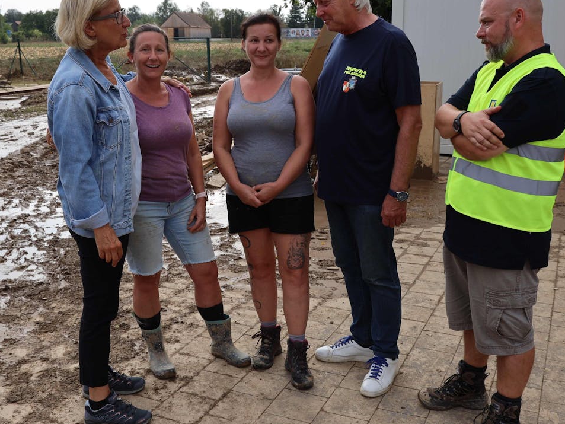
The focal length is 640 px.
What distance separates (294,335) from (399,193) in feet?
3.14

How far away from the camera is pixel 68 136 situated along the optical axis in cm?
253

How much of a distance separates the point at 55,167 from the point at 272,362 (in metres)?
6.60

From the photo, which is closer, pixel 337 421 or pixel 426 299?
pixel 337 421

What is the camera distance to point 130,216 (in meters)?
2.82

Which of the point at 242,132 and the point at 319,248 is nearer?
the point at 242,132

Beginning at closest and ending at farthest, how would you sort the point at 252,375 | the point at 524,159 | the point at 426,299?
the point at 524,159, the point at 252,375, the point at 426,299

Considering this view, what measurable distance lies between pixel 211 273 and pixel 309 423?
916mm

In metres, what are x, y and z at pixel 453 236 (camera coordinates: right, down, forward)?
(0.73, 0.10, 2.68)

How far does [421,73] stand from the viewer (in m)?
8.81

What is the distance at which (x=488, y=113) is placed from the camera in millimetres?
2436

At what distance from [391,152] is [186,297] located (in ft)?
6.80

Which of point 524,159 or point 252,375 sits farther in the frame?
point 252,375

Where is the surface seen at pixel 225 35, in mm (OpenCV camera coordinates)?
(-5922, -18344, 66040)

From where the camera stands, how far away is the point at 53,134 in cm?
259

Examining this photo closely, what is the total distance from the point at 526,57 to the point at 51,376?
281 centimetres

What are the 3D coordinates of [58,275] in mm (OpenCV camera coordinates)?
(-1767, 501, 5049)

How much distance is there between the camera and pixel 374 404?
3.10 metres

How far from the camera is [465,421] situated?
9.68 feet

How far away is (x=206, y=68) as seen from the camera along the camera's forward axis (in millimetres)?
24732

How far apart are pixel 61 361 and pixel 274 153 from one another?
1703 mm

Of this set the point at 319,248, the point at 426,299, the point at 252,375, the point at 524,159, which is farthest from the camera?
the point at 319,248

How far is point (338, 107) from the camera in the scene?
3.02m
